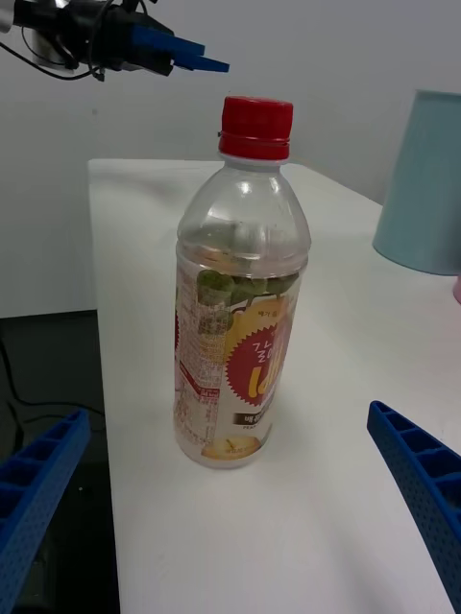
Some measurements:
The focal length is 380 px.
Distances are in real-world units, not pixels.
Distance, the spot at pixel [446, 197] to the spot at pixel [433, 47]? Answer: ~1.53 m
Using depth, how far is the spot at pixel [67, 171] from the spot at pixel [248, 462]? Answer: ~1.43 m
Need the farther of the spot at pixel [378, 59] and the spot at pixel [317, 245] from the camera. Answer: the spot at pixel [378, 59]
What is the distance between the spot at pixel [378, 59] and the spot at pixel [317, 245], measured point to point? Answer: ~1.38 m
Camera distance of the spot at pixel [433, 47]? Answer: ~1.54 m
